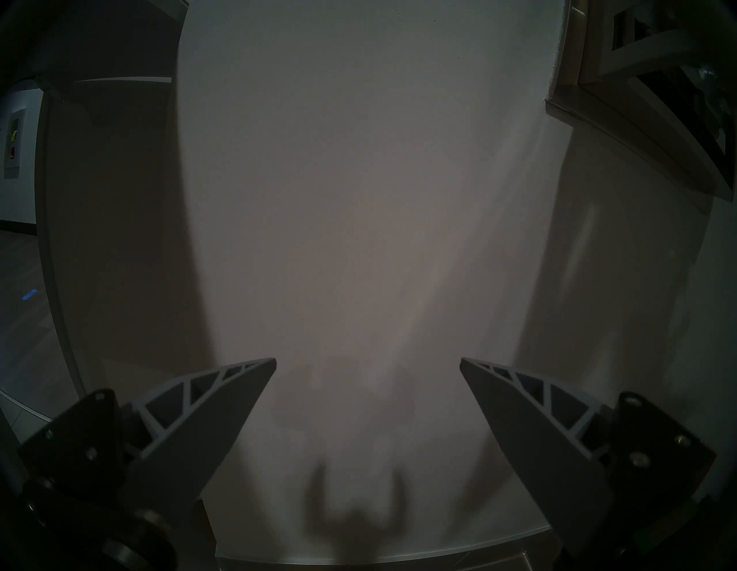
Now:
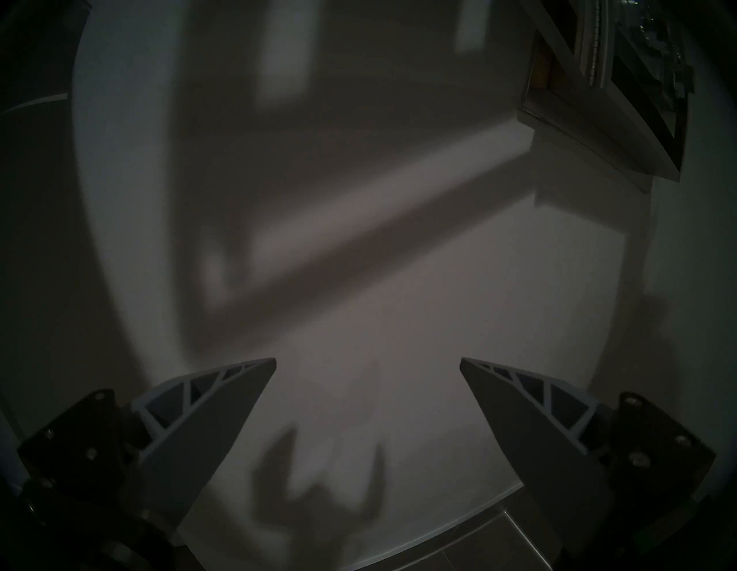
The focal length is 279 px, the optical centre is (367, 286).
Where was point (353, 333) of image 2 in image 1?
[371, 294]
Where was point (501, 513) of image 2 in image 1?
[520, 553]
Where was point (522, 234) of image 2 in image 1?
[555, 228]
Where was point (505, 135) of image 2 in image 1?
[532, 125]
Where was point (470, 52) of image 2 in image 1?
[493, 50]
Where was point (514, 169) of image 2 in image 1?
[544, 159]
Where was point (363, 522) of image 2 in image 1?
[365, 509]
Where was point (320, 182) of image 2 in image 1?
[351, 152]
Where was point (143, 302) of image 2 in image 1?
[207, 231]
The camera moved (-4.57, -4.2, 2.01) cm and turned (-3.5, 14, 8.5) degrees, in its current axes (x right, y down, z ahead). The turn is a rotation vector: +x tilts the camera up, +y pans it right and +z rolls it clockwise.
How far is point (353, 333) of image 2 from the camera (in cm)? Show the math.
In image 1: (371, 294)
Lens distortion: small
Corrected for the turn = (371, 294) rotated by (3.5, -14, -8.5) degrees = (302, 281)
Parallax in y = 281 − 333 = -52 px
Pixels from centre = 281 − 286 = -5 px
Depth = (focal length × move down − pixels from centre × move ahead) ÷ parallax = (279 × (-4.2) − (-5) × 2.01) ÷ (-52) = (-1171.8 − (-10.05)) ÷ (-52) = -1161.75 ÷ (-52) = 22.3 cm
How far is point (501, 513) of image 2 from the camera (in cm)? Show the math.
In image 1: (520, 553)
Lens distortion: too large to triangulate
Depth by eye ≈ 81.3 cm
